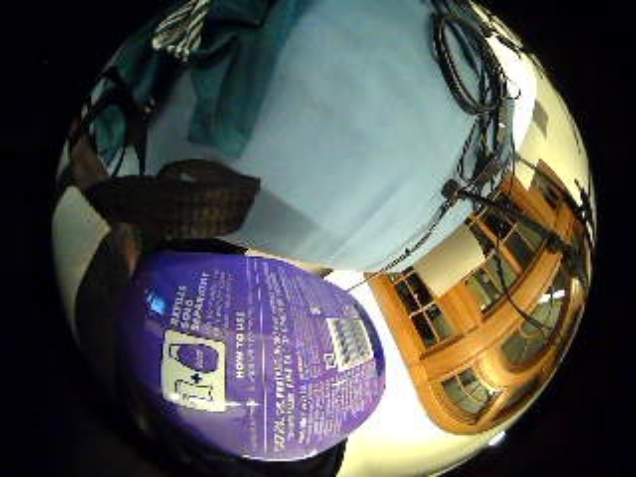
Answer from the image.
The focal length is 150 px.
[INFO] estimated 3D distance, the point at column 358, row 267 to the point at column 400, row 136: 10.2 in
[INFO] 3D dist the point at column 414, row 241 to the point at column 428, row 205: 4.1 in
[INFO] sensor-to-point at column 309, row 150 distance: 4.9 in
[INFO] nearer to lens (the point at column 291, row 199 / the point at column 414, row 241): The point at column 291, row 199
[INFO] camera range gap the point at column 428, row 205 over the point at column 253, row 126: 4.9 in
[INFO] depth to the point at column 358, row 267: 12.4 in
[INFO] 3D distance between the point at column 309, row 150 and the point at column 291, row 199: 2.2 in
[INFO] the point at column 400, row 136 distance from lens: 5.1 in
